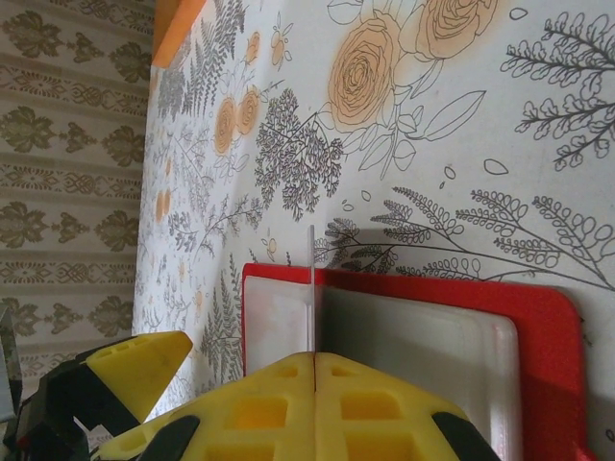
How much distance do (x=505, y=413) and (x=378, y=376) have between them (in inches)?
1.12

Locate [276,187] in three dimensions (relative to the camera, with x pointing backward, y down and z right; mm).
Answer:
(-190, -21, -17)

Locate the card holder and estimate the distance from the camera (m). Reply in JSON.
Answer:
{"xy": [548, 327], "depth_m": 0.074}

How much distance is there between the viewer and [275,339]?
6.29 inches

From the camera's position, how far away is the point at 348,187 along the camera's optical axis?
14.1 centimetres

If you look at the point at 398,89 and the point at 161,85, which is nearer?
the point at 398,89

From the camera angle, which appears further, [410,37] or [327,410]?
[410,37]

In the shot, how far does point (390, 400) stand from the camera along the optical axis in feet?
0.23

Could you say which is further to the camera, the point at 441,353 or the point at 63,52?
the point at 63,52

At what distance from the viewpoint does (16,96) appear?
1.777 ft

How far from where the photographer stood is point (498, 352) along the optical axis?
0.260 ft

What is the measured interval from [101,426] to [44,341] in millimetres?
394

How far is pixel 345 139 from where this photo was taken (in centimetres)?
14.4

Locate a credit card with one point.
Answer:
(312, 288)

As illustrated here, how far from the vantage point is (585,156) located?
0.247 ft

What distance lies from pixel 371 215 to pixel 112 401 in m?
0.22

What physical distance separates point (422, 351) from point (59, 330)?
64.6 centimetres

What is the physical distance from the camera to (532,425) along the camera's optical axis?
7.6 cm

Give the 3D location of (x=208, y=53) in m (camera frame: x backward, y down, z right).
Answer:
(-0.308, -0.146, -0.084)
